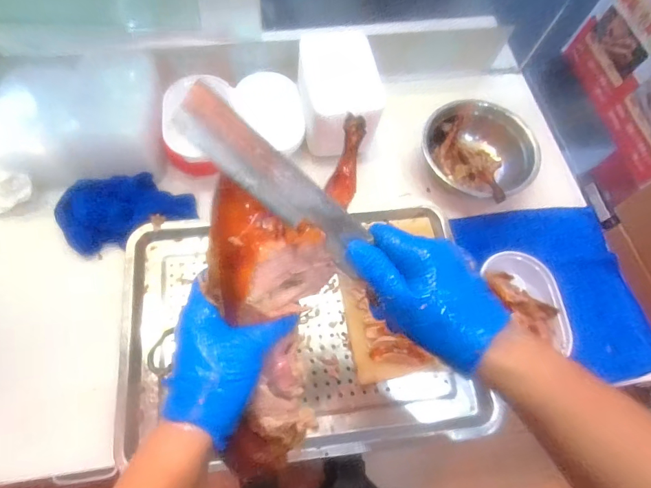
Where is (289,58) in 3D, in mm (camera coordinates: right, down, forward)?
(-67, -341, 712)

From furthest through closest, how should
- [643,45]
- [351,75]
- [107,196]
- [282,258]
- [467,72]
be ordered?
[643,45]
[467,72]
[351,75]
[107,196]
[282,258]

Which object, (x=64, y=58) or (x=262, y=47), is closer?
(x=64, y=58)

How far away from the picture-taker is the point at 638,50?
1.32 metres

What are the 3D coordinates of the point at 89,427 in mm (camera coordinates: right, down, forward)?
(-361, 279, 566)

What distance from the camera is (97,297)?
60.4 cm

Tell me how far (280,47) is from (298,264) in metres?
0.56

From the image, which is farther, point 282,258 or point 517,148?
point 517,148

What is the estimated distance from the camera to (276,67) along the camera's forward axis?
0.71 metres

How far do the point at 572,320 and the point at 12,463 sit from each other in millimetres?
849

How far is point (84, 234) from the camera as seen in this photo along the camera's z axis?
56.8 cm

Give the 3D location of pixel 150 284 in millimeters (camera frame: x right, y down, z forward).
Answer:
(-258, 59, 554)

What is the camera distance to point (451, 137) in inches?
27.16

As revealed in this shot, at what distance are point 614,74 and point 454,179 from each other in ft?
3.77

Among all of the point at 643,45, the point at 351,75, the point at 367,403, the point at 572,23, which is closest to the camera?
the point at 367,403

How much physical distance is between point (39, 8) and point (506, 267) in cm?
80.1

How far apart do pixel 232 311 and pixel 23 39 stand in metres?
0.59

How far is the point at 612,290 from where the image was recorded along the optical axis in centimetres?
63.7

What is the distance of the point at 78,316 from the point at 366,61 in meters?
0.61

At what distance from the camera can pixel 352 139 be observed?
0.28 metres

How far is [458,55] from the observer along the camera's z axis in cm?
83.0

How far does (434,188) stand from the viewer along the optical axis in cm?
69.4
